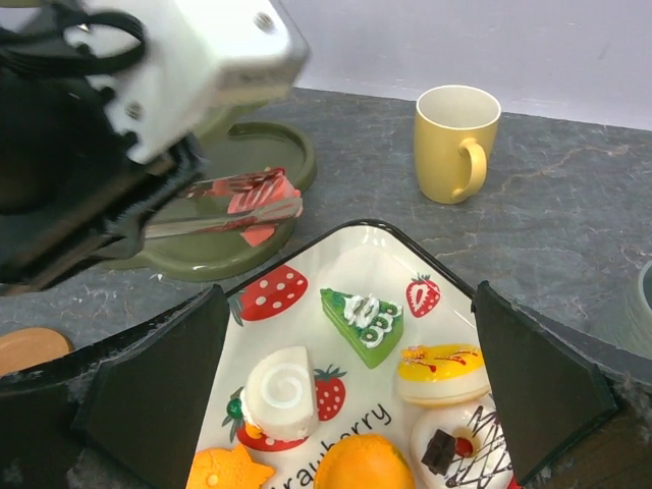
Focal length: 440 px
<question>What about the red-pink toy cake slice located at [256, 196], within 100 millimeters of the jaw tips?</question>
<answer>no</answer>
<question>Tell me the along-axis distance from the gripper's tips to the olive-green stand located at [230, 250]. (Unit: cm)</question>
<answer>roughly 18.7 centimeters</answer>
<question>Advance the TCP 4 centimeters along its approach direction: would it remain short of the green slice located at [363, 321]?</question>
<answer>yes</answer>
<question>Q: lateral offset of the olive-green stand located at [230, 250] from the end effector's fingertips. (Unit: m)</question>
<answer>0.119 meters to the left</answer>
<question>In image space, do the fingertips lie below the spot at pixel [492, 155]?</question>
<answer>yes</answer>
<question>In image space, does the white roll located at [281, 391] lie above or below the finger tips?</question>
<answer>below</answer>
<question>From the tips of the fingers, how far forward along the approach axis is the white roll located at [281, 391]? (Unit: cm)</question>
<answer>roughly 3.2 centimeters</answer>
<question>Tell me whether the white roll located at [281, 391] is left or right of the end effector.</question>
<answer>left</answer>
